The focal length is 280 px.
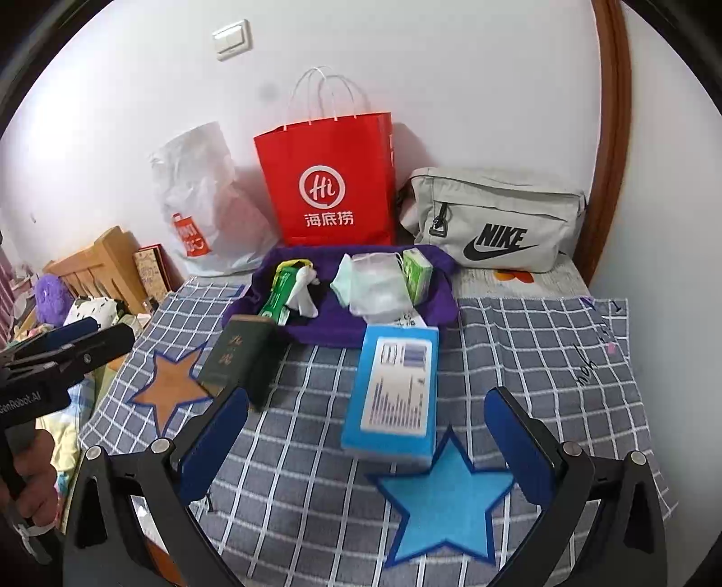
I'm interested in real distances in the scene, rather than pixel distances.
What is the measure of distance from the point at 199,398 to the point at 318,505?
23.8 cm

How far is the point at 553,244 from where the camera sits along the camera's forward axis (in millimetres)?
424

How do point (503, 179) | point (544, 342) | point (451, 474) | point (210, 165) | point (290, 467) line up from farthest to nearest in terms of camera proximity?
point (503, 179), point (210, 165), point (544, 342), point (290, 467), point (451, 474)

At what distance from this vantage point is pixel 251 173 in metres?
0.563

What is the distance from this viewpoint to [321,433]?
1.000 ft

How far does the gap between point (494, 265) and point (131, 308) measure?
126.4 centimetres

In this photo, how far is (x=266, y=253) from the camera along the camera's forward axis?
0.554m

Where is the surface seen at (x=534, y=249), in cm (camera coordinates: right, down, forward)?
(30.8, -10.8, 43.7)

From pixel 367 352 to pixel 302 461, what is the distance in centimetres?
15.0

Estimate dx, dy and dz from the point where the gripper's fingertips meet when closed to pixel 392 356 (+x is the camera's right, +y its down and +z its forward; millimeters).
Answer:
(28, 18, 177)

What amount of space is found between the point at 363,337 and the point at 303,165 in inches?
12.29

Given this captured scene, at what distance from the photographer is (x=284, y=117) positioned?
467mm

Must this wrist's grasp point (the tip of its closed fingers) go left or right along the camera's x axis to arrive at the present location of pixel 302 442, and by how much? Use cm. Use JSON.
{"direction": "left", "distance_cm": 7.8}

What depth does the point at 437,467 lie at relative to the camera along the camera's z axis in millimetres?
259

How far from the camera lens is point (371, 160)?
0.411 meters

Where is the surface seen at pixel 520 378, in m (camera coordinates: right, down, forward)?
(0.203, 0.093, 0.319)

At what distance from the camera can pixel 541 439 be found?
0.067 metres

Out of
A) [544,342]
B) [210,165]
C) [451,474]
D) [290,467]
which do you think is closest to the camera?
[451,474]

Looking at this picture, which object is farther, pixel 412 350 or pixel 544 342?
pixel 544 342

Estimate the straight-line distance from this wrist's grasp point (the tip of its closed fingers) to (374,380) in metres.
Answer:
0.165

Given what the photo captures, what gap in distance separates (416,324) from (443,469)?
205 millimetres

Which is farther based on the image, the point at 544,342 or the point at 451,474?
the point at 544,342

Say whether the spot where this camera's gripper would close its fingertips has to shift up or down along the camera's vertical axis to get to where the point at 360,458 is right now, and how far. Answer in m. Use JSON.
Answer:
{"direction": "down", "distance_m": 0.124}

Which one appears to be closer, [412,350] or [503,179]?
[412,350]

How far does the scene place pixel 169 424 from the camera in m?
0.311

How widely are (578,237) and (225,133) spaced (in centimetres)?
90.2

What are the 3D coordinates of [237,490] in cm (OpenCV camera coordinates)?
(-15.3, 21.5, 25.0)
